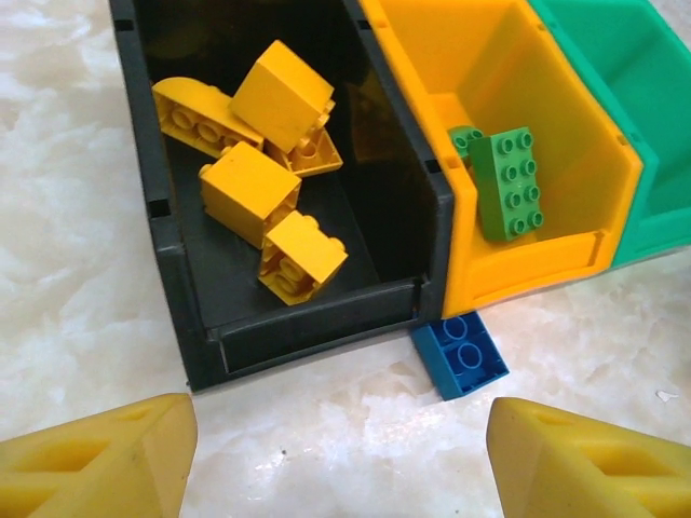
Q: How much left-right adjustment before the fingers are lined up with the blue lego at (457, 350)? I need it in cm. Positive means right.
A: 5.9
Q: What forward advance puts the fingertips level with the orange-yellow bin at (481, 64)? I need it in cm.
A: 25.7
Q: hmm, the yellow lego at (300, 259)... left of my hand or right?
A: left
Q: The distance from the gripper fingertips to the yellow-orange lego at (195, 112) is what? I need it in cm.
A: 18.6
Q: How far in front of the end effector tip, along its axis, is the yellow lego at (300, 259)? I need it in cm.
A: 9.4
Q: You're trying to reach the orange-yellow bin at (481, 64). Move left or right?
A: right
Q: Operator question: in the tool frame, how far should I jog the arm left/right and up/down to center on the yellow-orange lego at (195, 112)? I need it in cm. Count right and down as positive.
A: [-7.7, -4.5]
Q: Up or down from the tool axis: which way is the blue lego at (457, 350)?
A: down
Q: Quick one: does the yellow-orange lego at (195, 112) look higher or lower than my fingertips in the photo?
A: higher
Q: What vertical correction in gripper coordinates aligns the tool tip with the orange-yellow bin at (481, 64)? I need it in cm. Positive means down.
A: -6.7
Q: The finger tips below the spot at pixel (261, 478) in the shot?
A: no
